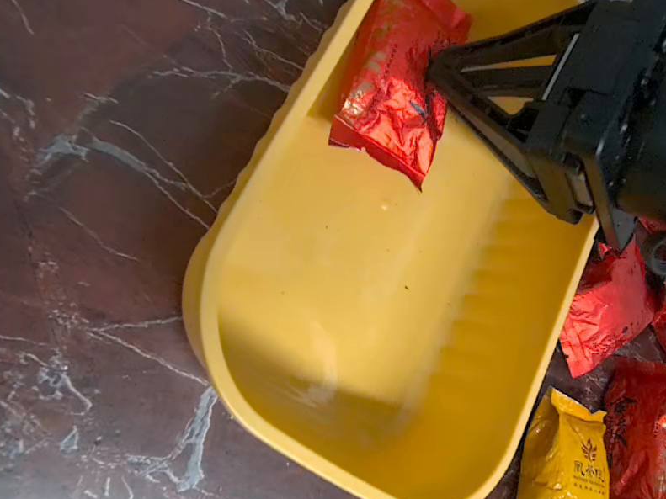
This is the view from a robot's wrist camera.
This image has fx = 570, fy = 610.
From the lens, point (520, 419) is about 10.2 in away.
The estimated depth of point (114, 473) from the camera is 8.9 in.
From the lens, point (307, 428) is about 9.8 in away.
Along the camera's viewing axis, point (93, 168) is 8.9 in out.
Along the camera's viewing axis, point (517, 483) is 13.6 in out.
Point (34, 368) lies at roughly 8.4 in from the camera.
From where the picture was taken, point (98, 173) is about 8.9 in away.
